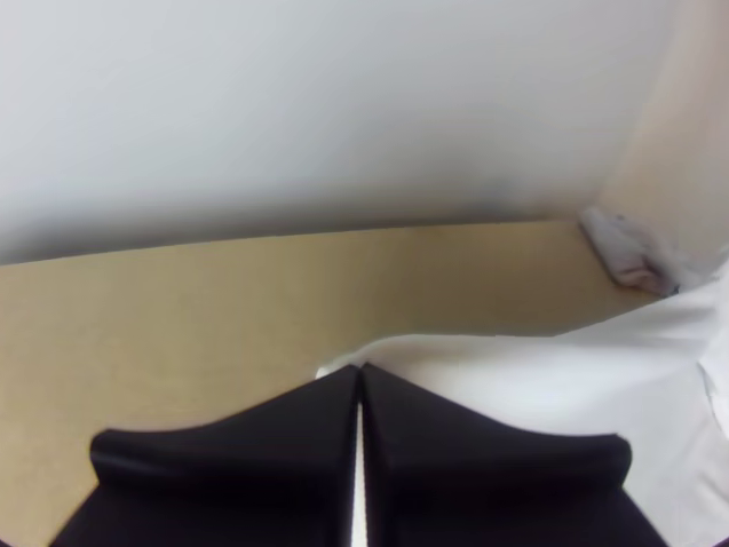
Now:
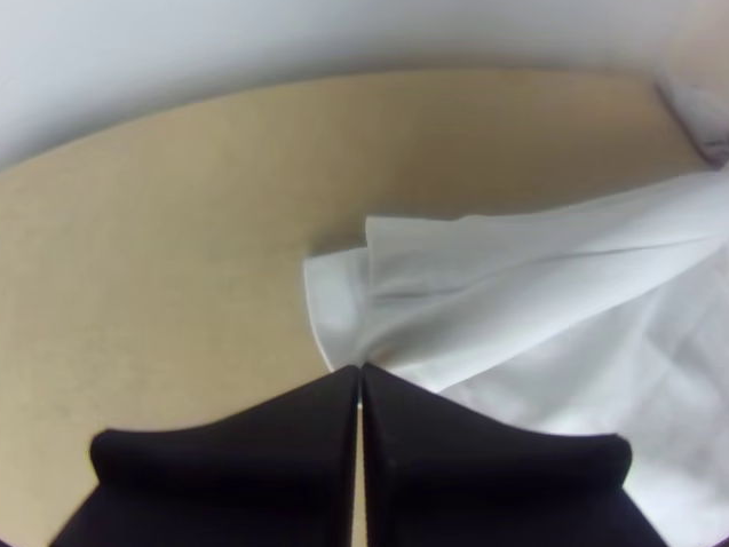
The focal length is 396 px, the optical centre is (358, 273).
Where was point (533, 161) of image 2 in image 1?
[431, 310]
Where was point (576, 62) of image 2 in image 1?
[509, 204]
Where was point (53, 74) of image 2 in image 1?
[47, 181]
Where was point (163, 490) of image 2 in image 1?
on the gripper
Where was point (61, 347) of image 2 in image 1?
[46, 417]
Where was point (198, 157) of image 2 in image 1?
[161, 293]
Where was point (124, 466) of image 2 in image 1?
on the gripper
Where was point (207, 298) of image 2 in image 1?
[159, 401]
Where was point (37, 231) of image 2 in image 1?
[31, 325]
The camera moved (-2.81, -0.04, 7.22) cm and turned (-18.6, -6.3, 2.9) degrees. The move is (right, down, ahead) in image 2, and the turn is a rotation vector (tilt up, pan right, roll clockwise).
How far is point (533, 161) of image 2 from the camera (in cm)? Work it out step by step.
Same point in image 1: (431, 310)
Lens distortion: too large to triangulate
Depth: about 27.1 cm
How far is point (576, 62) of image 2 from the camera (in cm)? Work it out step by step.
Same point in image 1: (509, 204)
Lens distortion: too large to triangulate
Depth: about 62.0 cm
